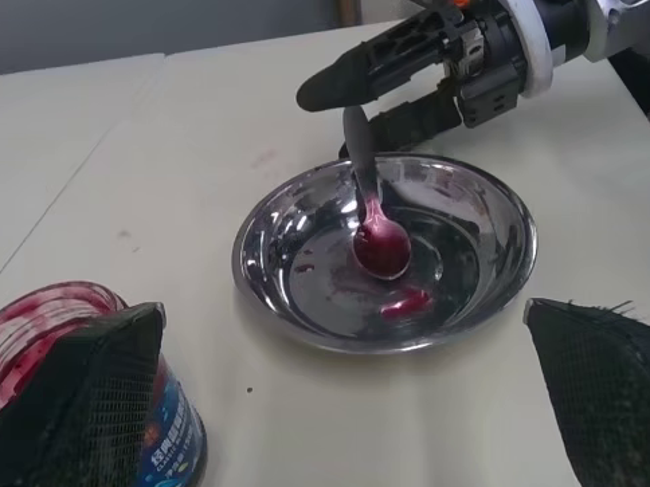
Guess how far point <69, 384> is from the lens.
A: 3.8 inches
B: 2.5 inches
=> B: 2.5 inches
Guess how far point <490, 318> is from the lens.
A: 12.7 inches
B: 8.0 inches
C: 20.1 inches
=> B: 8.0 inches
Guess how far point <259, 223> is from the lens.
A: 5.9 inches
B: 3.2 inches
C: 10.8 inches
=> C: 10.8 inches
